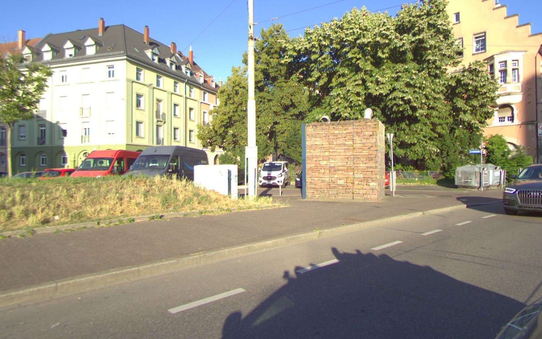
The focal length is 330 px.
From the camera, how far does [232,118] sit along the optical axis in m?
35.1

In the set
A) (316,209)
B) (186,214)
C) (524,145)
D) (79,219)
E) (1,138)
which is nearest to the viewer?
(79,219)

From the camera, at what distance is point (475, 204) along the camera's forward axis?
13.2 metres

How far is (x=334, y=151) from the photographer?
15528 millimetres

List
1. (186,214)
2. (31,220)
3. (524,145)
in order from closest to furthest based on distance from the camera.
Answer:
(31,220) < (186,214) < (524,145)

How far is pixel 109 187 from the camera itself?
9.01 meters

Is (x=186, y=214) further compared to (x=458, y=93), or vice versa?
(x=458, y=93)

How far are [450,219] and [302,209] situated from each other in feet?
13.4

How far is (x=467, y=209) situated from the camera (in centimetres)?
1156

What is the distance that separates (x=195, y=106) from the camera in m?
50.5

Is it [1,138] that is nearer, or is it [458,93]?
[458,93]

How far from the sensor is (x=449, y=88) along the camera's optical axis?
28.5 meters

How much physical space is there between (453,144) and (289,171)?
13.2 m

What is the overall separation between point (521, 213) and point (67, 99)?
44640mm

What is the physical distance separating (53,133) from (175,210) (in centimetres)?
3994

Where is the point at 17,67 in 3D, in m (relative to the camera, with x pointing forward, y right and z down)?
(11.93, -9.58, -3.70)

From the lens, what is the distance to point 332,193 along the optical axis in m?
15.6

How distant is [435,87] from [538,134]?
504 inches

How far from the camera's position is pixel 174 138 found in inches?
1820

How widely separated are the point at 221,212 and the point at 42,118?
41811mm

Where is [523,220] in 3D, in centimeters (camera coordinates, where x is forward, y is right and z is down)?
(921, 663, 129)

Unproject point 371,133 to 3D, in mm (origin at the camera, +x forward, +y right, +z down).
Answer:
(14894, 4405, -1530)

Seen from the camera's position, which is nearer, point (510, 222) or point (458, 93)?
point (510, 222)
